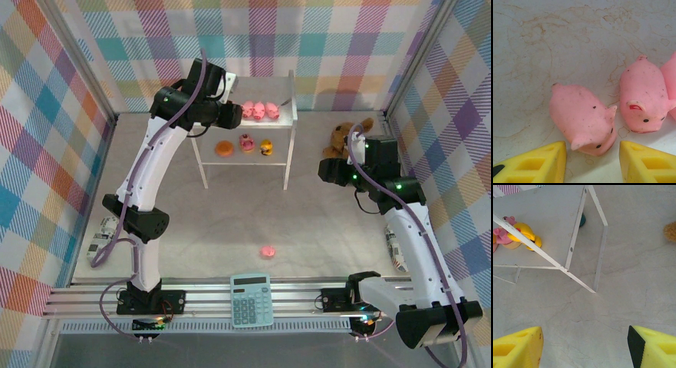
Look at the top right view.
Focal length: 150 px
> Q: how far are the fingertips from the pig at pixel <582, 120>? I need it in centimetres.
2.5 centimetres.
